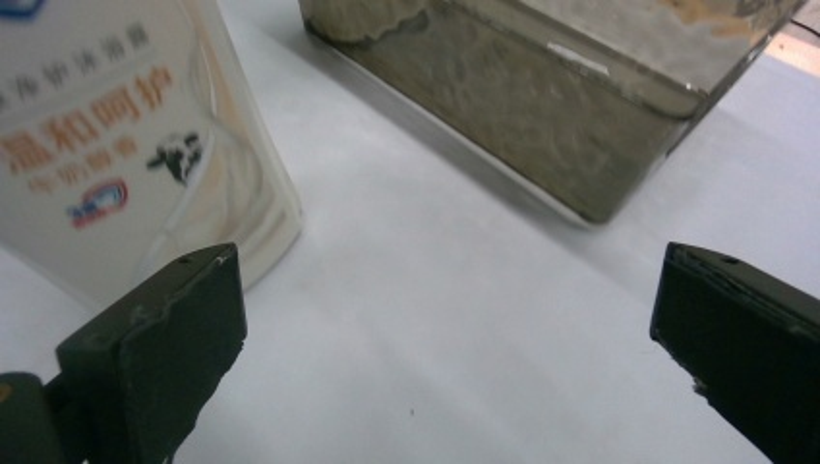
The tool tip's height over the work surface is 9 centimeters.
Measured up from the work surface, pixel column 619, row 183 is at 4 centimeters.
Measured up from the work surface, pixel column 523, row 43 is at 8 centimeters.
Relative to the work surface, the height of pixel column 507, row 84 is 6 centimeters.
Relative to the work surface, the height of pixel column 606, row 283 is 0 centimeters.
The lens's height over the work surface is 19 centimeters.
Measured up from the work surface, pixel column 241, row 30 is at 0 centimeters.
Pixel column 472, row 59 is 6 centimeters above the work surface.
